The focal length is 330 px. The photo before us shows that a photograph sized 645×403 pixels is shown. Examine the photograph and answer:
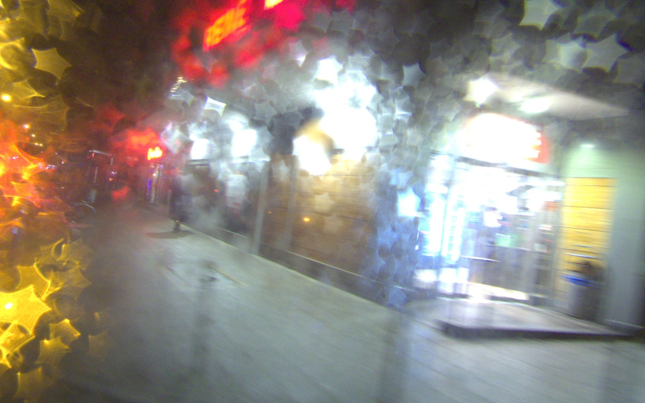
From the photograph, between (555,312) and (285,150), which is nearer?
(555,312)

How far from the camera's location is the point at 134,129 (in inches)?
565

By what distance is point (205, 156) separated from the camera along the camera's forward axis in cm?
1184

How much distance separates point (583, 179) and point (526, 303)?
233cm

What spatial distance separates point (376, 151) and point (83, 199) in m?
9.17

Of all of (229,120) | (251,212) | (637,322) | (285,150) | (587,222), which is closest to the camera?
(637,322)

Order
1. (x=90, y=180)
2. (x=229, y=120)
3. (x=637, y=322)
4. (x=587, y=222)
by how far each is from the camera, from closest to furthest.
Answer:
(x=637, y=322)
(x=587, y=222)
(x=229, y=120)
(x=90, y=180)

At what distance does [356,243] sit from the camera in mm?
5763

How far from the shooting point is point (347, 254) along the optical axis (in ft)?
19.4

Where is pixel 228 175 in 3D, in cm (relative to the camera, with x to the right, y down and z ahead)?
(-291, -103, 1015)

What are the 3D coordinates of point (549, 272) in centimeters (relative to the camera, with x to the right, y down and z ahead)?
(413, 110, 609)

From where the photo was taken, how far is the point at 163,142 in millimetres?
16761

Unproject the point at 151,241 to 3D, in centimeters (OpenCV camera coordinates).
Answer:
(-433, 76, 830)

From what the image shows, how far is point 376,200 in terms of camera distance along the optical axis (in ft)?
17.8

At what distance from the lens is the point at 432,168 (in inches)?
207

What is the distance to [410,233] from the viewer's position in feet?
17.1

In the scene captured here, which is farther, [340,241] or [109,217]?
[109,217]

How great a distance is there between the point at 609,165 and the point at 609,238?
119 centimetres

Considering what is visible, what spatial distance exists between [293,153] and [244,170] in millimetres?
2405

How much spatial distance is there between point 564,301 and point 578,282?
609mm

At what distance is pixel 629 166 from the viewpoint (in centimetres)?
527

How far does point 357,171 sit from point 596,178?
13.4 feet

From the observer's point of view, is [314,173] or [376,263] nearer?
[376,263]
